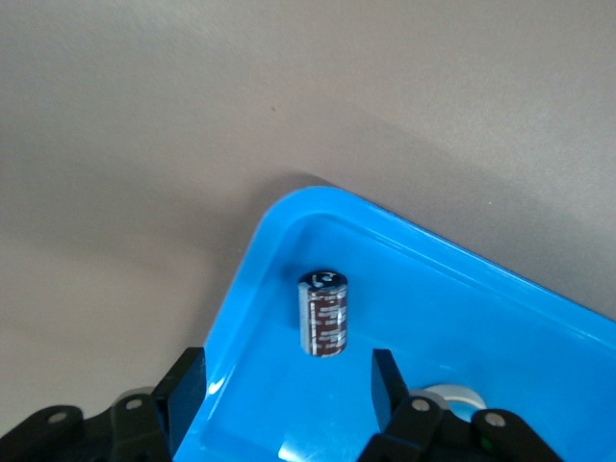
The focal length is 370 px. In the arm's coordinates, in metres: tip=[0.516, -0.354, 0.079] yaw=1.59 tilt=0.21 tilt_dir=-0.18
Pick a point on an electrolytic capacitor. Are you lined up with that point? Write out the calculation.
Electrolytic capacitor: pixel (323, 314)
Spot straight below the gripper: (297, 309)
Gap right in the image ≈ 0.016 m
Gap up in the image ≈ 0.000 m
Image right, in the arm's axes = (cos(yaw), sin(yaw)) = (cos(1.59), sin(1.59)) = (-0.019, 1.000)
Image up, in the arm's axes = (-sin(yaw), cos(yaw)) = (-1.000, -0.019)
Move = gap right × image right + gap up × image up = 0.016 × (-0.019, 1.000) + 0.000 × (-1.000, -0.019) = (0.000, 0.016) m
Goal = tip + move = (0.516, -0.354) + (0.000, 0.016) = (0.516, -0.338) m
Distance to move = √(0.000² + 0.016²) = 0.016 m
Lined up (within 0.02 m)? 0.016 < 0.02, so yes
